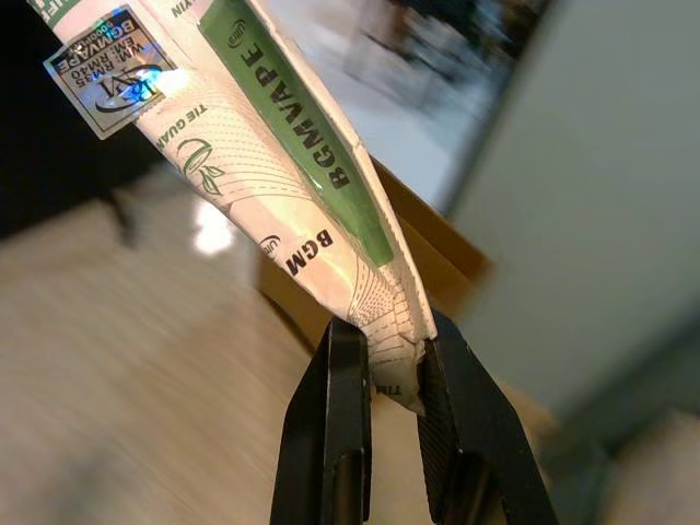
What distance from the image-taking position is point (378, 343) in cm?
8.2

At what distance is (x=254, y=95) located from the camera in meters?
0.09

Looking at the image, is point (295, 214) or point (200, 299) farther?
point (200, 299)

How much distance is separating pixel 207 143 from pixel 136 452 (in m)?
0.87

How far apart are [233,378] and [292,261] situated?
2.810ft

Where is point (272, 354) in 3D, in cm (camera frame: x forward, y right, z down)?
(92.8, -16.1, 20.2)

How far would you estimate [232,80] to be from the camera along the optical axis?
0.301 feet

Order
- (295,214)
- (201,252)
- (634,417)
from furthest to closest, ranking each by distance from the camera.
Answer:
1. (201,252)
2. (634,417)
3. (295,214)

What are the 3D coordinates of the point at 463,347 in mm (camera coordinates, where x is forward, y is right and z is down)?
(80, 20, 16)

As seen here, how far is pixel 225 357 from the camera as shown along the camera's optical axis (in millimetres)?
903

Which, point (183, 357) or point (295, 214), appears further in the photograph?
point (183, 357)

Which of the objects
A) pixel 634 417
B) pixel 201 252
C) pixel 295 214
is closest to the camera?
pixel 295 214

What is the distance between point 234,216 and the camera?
0.09 meters

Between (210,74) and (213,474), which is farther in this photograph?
(213,474)

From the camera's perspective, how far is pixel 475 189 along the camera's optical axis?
75.7cm

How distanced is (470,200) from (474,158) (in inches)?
3.03

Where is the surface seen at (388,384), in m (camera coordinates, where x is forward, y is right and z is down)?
(0.086, 0.008, 0.024)

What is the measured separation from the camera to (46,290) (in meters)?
0.92

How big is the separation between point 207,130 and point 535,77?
62.5 cm

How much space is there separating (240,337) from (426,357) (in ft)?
2.96

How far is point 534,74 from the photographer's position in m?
0.60

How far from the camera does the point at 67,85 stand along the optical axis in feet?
0.31

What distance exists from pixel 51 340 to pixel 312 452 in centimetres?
99.0
